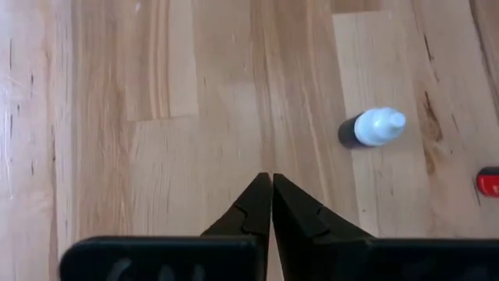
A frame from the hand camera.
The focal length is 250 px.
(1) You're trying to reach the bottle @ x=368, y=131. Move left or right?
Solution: right
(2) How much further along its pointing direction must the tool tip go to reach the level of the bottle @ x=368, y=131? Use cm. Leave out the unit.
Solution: 1.4
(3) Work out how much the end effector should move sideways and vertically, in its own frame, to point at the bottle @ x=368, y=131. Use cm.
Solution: right: 4.4; up: 2.1
